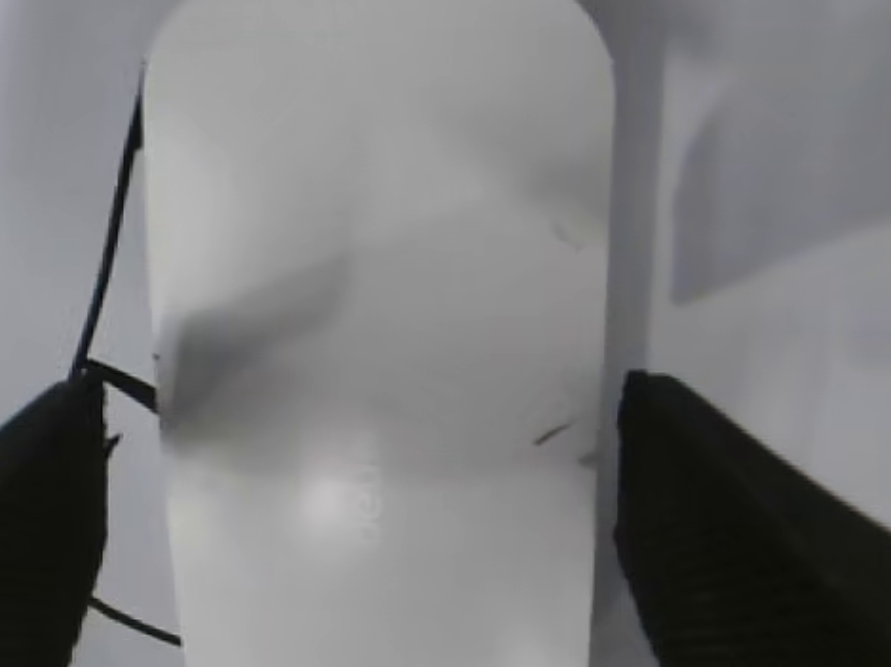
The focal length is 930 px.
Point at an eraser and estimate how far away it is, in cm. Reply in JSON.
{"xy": [371, 337], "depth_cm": 12.0}
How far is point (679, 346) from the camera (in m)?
0.148
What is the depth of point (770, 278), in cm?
14.2
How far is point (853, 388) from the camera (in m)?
0.145
